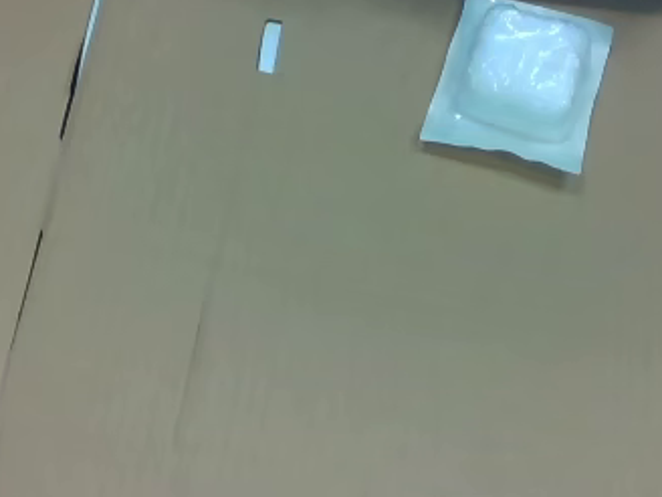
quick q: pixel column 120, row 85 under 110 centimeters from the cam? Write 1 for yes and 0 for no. 1
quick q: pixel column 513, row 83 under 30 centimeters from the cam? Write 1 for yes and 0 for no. 0
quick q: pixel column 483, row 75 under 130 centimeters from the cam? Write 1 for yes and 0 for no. 1
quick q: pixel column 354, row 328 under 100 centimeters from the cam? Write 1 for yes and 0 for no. 1
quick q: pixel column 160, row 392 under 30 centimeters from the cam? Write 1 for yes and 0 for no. 0
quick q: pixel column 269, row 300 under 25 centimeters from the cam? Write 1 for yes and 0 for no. 0
